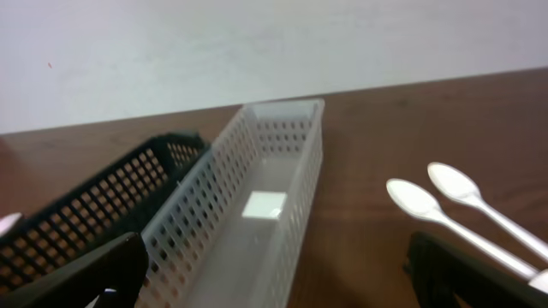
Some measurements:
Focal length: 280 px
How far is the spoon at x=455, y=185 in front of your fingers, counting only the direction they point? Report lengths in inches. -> 8
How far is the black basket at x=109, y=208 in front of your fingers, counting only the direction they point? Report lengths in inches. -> 10
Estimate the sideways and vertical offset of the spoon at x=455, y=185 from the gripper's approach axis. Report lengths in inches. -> right by 8, down by 4
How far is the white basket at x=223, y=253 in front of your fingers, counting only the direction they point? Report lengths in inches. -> 7
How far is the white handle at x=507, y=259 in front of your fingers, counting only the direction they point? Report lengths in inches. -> 4
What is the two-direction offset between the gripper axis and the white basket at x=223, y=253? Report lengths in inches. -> left by 2, down by 7
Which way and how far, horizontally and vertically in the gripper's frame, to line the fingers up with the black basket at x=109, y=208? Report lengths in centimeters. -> left by 23, down by 16
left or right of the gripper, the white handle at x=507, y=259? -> right
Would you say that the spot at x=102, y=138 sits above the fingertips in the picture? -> yes
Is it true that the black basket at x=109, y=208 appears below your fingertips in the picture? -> no
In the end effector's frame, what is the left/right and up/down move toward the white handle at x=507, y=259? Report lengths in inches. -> right by 8, down by 5
